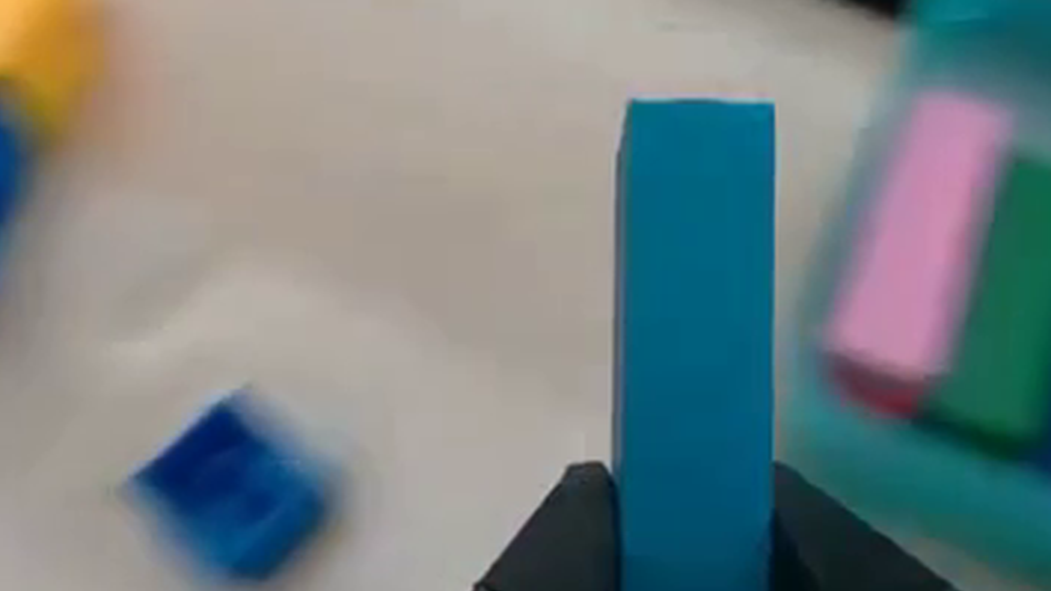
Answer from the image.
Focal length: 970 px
How broad is the pink bar?
(A) 3.2 in (B) 2.2 in (C) 1.5 in (D) 1.0 in
=> (D)
